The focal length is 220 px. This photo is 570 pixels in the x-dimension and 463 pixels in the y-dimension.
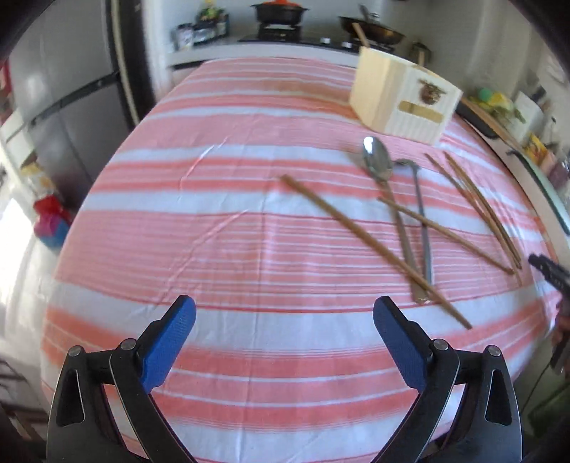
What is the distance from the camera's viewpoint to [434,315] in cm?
14.1

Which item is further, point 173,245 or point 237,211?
point 237,211

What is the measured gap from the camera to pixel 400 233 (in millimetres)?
186

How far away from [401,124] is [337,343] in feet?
1.055

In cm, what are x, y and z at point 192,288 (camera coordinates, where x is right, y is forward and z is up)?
(-6.4, 14.3, -3.7)

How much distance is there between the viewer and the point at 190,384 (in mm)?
105

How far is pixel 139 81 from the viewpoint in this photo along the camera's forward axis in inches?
19.50

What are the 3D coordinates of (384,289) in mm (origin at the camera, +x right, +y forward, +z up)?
(78, 153, -41)

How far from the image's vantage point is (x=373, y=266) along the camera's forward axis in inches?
6.49

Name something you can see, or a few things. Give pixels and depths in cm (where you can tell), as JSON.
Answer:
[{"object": "cream utensil box", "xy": [402, 97], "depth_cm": 23.7}, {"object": "fridge", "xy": [53, 106]}]

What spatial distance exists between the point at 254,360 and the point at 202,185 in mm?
162

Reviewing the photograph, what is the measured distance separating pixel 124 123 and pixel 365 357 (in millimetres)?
1003

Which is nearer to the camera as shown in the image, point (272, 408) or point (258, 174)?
point (272, 408)

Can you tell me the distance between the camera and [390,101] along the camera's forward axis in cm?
24.7

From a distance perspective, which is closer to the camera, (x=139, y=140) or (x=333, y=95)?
(x=139, y=140)

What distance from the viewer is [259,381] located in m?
0.112

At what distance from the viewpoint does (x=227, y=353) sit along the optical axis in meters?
0.121

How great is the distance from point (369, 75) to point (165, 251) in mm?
362
